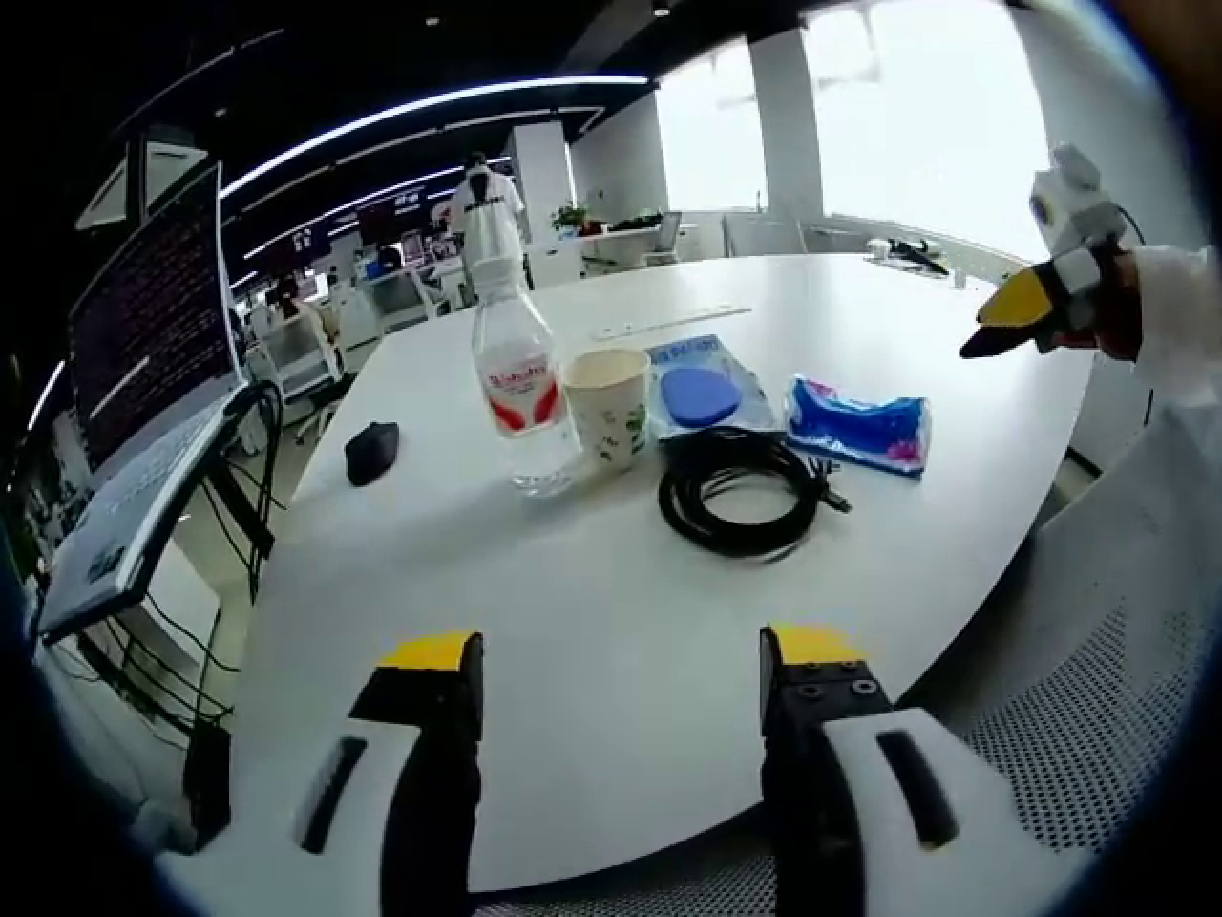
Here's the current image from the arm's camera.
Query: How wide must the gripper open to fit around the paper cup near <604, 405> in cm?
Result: 5.6 cm.
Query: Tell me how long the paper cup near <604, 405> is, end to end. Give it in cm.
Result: 9.5 cm.
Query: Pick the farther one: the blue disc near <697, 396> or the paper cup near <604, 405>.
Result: The blue disc.
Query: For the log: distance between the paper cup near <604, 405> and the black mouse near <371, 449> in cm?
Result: 26.0 cm.
